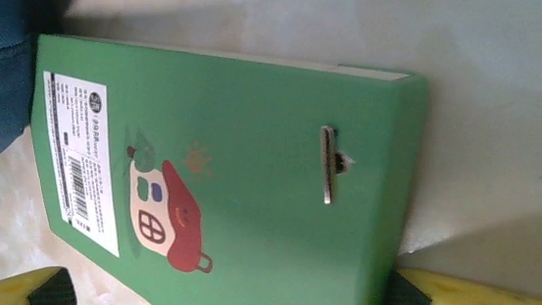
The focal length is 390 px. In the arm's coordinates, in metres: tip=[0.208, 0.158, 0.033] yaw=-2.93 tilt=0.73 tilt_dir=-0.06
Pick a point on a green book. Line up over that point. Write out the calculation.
Green book: pixel (238, 195)
Spot straight below the gripper: (245, 275)
Gap right in the picture ≈ -0.003 m
Gap up in the picture ≈ 0.021 m
Picture right, in the arm's axes = (cos(yaw), sin(yaw)) = (cos(-2.93), sin(-2.93)) = (-0.978, -0.210)
Picture up, in the arm's axes = (-sin(yaw), cos(yaw)) = (0.210, -0.978)
Move = gap right * picture right + gap up * picture up = -0.003 * (-0.978, -0.210) + 0.021 * (0.210, -0.978) = (0.007, -0.020) m
Goal = tip + move = (0.208, 0.158) + (0.007, -0.020) = (0.215, 0.138) m
Distance to move = sqrt(0.007^2 + (-0.020)^2) = 0.021 m
Already lined up (within 0.02 m)? 0.021 >= 0.02, so no
